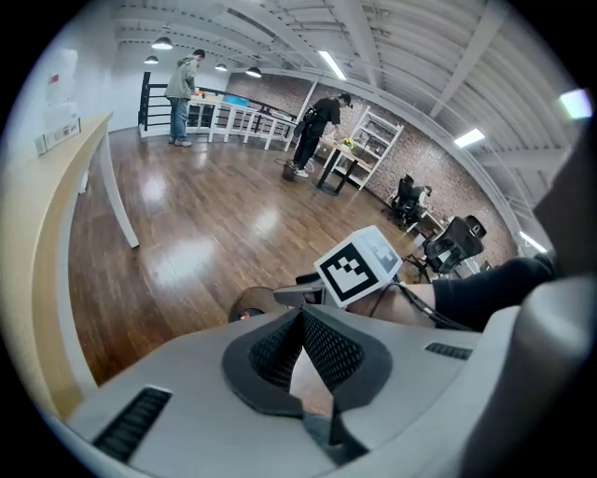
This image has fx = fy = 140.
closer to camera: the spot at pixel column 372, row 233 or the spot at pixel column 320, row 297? the spot at pixel column 372, row 233
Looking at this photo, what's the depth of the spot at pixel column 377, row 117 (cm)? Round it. 257 centimeters
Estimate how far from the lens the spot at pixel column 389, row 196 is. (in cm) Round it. 359 centimeters
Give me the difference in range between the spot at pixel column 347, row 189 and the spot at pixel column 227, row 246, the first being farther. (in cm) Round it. 217 centimeters
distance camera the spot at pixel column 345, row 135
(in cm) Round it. 351 centimeters
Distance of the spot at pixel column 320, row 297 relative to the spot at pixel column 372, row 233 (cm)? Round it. 11 centimeters
